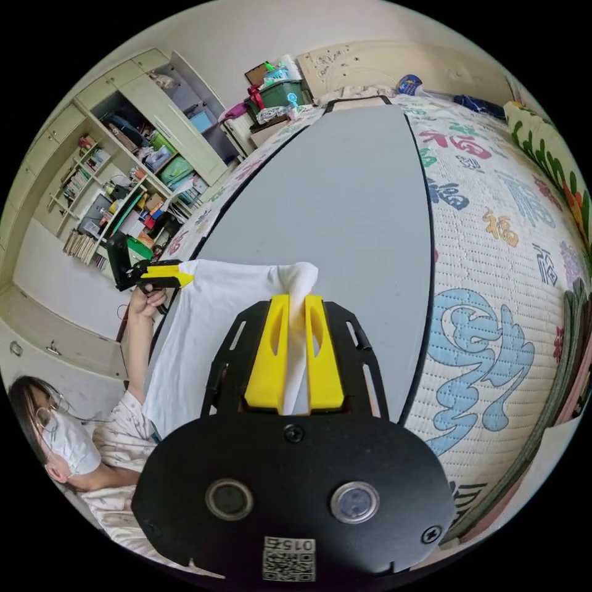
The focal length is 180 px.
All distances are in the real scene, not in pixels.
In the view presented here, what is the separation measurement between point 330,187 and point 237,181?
592 millimetres

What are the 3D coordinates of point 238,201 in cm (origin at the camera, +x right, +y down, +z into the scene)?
(-19.1, -34.4, 52.7)

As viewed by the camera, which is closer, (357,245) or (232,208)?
(357,245)

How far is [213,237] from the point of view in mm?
487

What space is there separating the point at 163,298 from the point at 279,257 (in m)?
0.36

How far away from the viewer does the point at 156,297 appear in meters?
0.39

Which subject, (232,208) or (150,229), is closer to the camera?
(232,208)

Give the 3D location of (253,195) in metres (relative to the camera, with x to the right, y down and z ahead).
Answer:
(-0.132, -0.344, 0.497)

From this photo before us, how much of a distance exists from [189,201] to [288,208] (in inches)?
112.04

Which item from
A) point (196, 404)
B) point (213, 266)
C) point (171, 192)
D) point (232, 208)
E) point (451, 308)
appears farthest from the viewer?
point (171, 192)

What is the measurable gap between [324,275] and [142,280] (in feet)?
1.43

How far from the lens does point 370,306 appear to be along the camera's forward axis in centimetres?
21.4

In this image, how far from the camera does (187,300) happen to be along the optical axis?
1.200ft

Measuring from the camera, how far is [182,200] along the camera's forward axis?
7.047ft

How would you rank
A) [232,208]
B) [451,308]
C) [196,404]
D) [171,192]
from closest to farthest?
[451,308] → [196,404] → [232,208] → [171,192]

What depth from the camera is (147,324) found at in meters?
0.40

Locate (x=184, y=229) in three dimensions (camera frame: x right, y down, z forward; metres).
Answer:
(-0.555, -0.362, 0.735)

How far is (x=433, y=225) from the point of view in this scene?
0.22m

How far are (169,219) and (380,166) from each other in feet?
9.25

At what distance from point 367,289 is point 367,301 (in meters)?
0.02

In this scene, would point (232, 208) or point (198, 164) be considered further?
point (198, 164)

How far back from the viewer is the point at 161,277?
13.90 inches

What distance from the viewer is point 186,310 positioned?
354 mm
